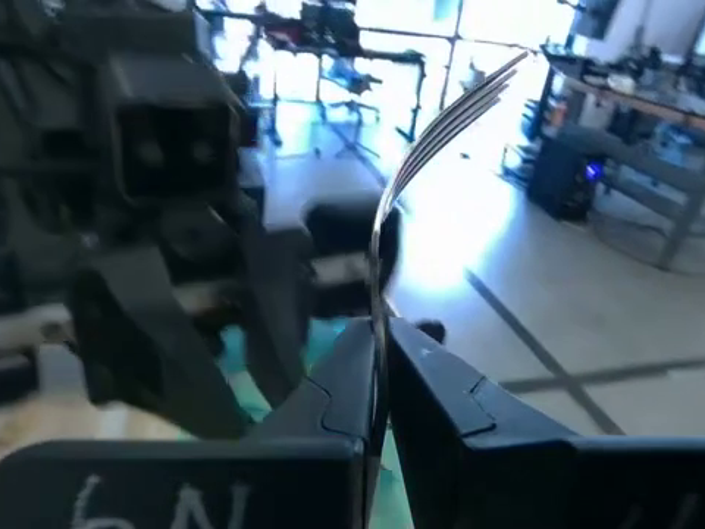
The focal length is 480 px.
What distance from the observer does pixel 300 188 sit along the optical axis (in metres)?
3.26

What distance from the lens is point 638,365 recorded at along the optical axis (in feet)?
6.70

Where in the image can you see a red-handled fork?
[422,155]

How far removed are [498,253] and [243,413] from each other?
285.9 cm

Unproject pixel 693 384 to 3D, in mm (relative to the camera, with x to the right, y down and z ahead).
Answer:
(1394, 489, 1972)

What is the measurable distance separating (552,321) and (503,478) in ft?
7.92

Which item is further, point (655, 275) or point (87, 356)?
point (655, 275)

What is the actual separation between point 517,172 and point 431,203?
1.03 m

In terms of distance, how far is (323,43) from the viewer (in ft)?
12.99

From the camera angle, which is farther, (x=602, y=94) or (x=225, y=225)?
(x=602, y=94)

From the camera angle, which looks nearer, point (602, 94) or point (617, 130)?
point (602, 94)

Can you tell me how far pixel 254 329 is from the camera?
16.7 centimetres

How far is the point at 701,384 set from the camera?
6.486 feet

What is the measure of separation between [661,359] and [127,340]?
8.006 ft

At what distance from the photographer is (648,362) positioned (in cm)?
207.0

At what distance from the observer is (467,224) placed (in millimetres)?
3180

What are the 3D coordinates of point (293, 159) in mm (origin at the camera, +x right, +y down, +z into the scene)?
(-472, -832, 3782)

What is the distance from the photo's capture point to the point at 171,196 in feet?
0.58
